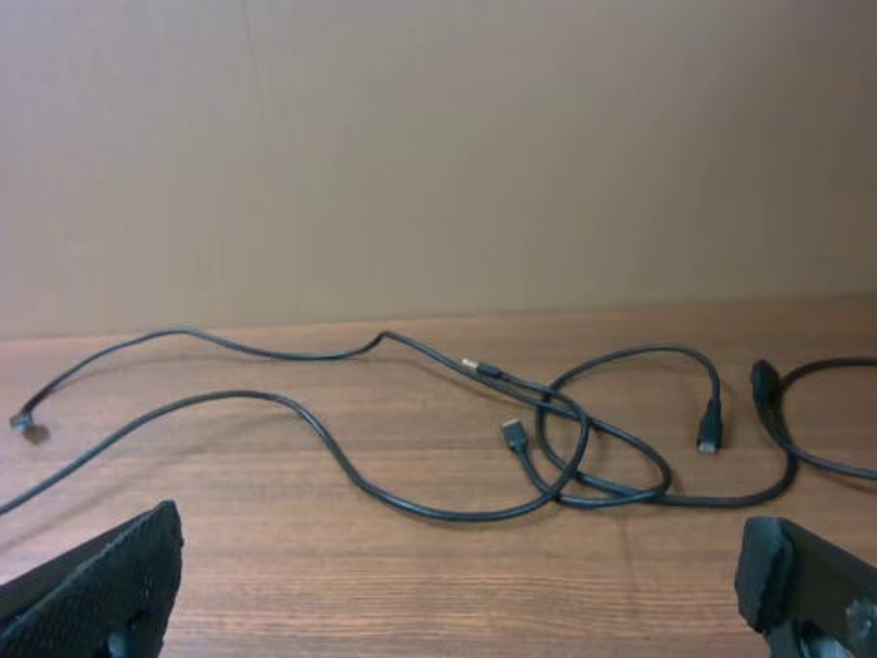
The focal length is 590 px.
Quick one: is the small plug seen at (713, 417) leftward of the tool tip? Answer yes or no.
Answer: no
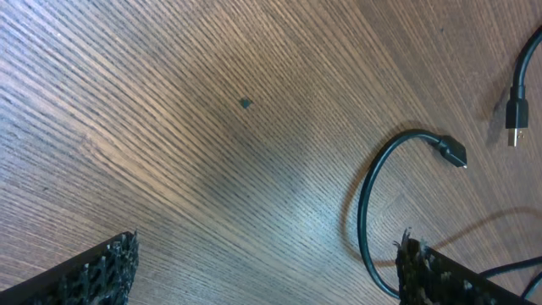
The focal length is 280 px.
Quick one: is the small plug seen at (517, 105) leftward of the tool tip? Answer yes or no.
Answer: no
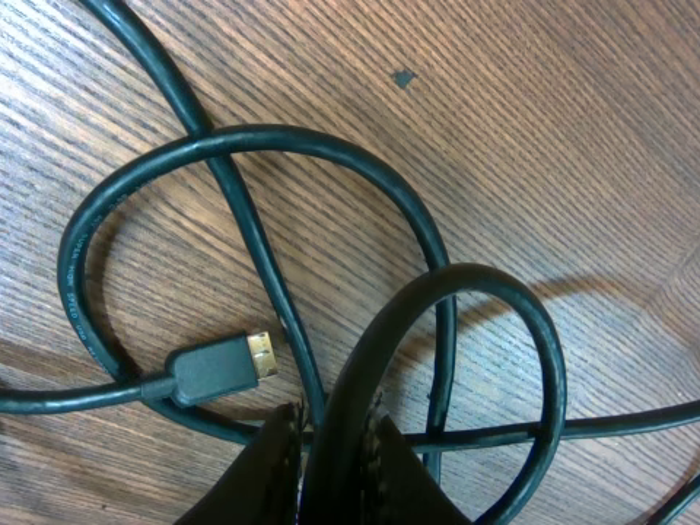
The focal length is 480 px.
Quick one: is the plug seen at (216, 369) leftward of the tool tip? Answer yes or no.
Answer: yes
